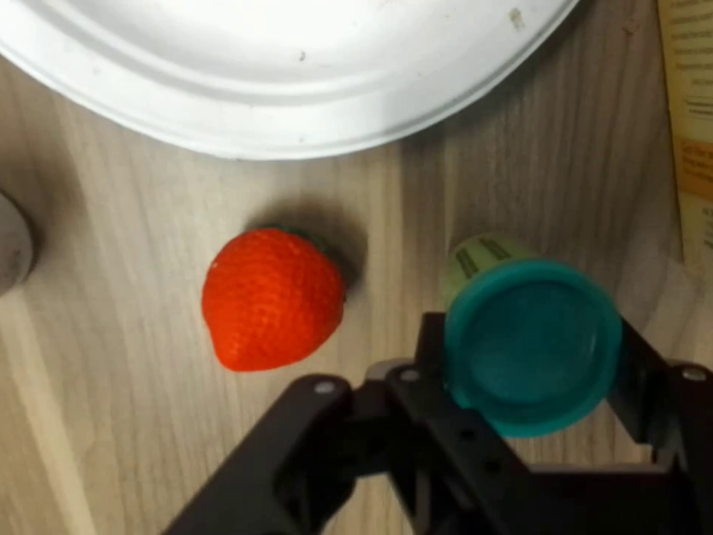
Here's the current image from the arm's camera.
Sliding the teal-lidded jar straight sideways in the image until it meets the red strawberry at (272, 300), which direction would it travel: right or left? Left.
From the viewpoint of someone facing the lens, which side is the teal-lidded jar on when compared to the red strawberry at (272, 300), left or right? Left.
